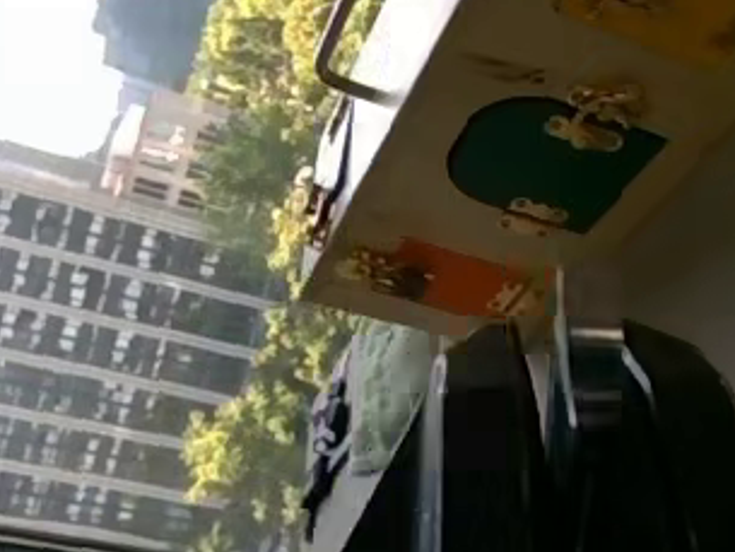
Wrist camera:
The camera sees the spot at pixel 543,218 at a depth of 16.8 inches.
From the lens, the spot at pixel 627,449 is about 2.7 inches away.
The depth of the spot at pixel 726,1 is 12.6 inches.
Out of the spot at pixel 418,138 and the spot at pixel 656,343, closest to the camera is the spot at pixel 656,343.
From the lens, the spot at pixel 463,391 is about 3.1 inches away.
The spot at pixel 697,423 has a depth from the camera of 2.7 inches.
The Euclidean distance from the spot at pixel 726,1 to the spot at pixel 697,423 measures 11.4 inches.
The 3D distance between the spot at pixel 543,218 and the spot at pixel 418,138 comes to 2.8 inches.
